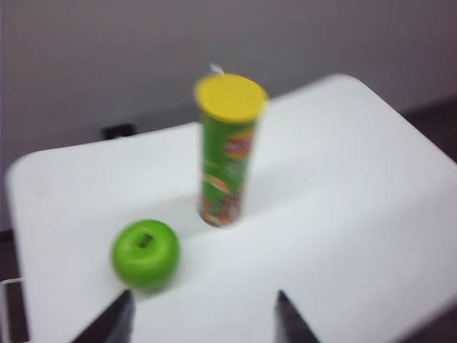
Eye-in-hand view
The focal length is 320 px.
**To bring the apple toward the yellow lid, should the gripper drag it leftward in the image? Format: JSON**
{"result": "no"}

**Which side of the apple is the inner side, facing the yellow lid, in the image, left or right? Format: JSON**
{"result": "right"}

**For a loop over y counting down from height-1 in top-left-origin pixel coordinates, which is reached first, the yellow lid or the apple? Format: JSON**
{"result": "the apple"}

